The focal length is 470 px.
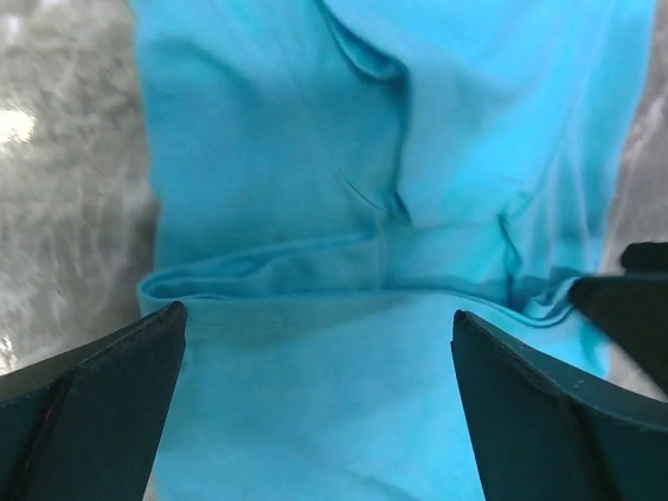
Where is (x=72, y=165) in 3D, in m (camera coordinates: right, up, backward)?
(-0.082, 0.027, -0.146)

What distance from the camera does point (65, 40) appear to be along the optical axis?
139mm

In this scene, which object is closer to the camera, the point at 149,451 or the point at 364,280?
the point at 149,451

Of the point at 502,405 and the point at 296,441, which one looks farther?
the point at 296,441

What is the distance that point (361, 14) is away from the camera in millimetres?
168

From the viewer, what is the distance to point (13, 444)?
0.071 metres

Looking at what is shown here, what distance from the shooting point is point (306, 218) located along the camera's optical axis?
0.584 ft

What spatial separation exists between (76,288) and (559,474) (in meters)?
0.148

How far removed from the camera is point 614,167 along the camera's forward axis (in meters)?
0.250

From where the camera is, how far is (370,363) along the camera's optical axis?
0.671ft

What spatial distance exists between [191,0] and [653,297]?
0.181 metres

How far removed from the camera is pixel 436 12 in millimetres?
183

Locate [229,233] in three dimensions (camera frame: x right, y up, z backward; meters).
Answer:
(-0.037, 0.006, -0.166)

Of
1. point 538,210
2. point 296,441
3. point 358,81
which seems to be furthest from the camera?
point 538,210

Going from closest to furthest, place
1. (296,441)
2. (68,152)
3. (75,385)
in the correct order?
(75,385), (68,152), (296,441)

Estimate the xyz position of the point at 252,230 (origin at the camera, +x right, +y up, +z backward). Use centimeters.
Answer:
(-2.9, 0.7, -16.9)

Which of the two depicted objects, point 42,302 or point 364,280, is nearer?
point 42,302

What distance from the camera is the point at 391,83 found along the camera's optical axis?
177 millimetres

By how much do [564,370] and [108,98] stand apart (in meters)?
0.149

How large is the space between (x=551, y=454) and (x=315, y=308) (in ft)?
0.375

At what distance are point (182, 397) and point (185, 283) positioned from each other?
4.5 cm

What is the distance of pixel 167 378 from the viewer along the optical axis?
0.134 meters

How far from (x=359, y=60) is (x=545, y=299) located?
150 mm
